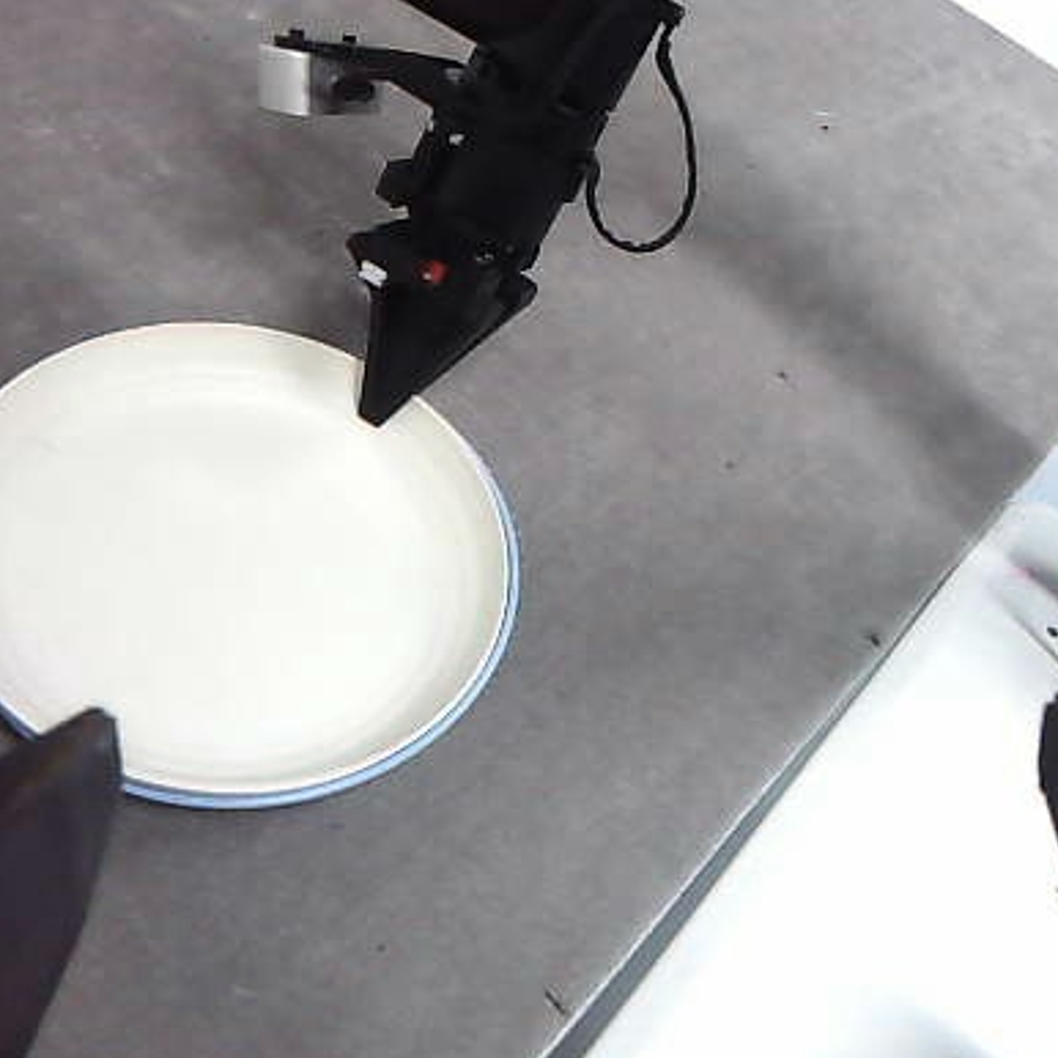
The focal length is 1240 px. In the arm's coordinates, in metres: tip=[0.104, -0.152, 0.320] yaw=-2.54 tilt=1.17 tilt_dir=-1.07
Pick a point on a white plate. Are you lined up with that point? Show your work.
White plate: at (209, 560)
Spot straight below the gripper: below the picture
Gap right in the picture ≈ -0.078 m
Gap up in the picture ≈ 0.242 m
Picture right, in the arm's axes = (cos(yaw), sin(yaw)) = (cos(-2.54), sin(-2.54)) = (-0.824, -0.566)
Picture up, in the arm's axes = (-sin(yaw), cos(yaw)) = (0.566, -0.824)
Move = gap right × picture right + gap up × picture up = -0.078 × (-0.824, -0.566) + 0.242 × (0.566, -0.824) = (0.201, -0.155) m
Goal = tip + move = (0.104, -0.152) + (0.201, -0.155) = (0.305, -0.307) m
Length of the move = √(0.201² + (-0.155)²) = 0.254 m
Lined up (within 0.02 m)? 0.254 ≥ 0.02, so no
